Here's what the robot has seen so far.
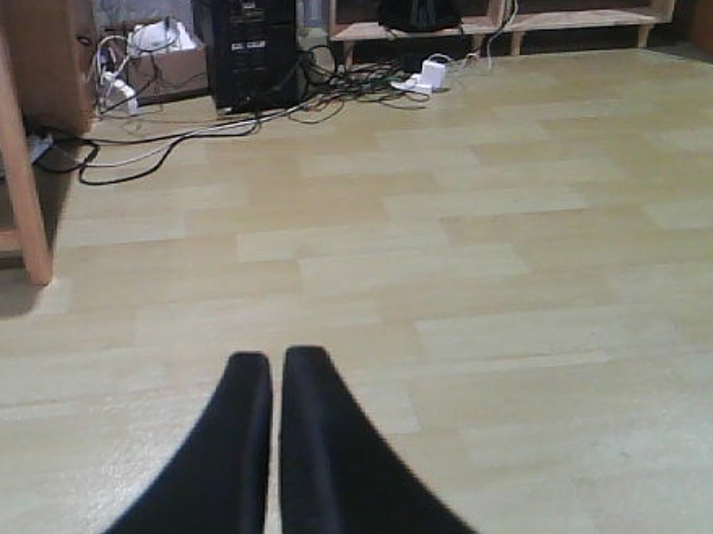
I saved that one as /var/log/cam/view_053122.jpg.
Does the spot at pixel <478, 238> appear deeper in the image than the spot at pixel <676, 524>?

yes

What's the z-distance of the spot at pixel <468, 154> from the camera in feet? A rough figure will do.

roughly 7 feet

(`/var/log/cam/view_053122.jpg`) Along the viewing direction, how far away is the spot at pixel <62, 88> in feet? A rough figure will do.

roughly 7 feet

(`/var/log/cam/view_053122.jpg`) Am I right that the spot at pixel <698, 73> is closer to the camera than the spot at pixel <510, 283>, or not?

no

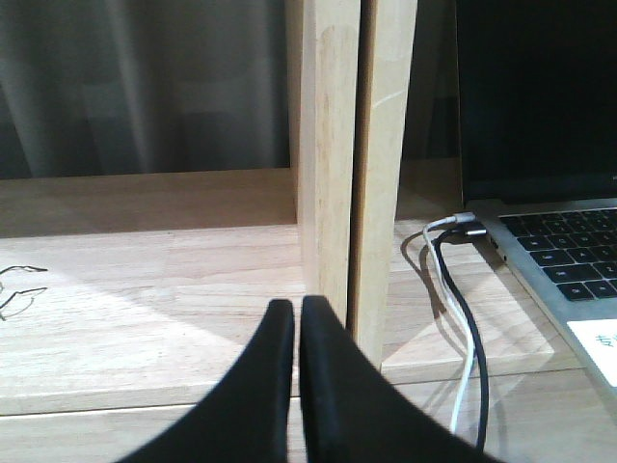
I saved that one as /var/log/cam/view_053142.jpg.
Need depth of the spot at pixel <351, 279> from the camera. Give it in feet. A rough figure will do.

roughly 1 foot

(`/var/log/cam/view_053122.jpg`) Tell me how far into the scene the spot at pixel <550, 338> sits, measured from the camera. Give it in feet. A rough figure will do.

roughly 5 feet

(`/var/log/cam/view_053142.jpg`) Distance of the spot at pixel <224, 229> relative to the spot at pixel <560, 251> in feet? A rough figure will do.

roughly 1 foot

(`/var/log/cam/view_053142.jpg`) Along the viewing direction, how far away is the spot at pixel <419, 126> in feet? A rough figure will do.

roughly 2 feet

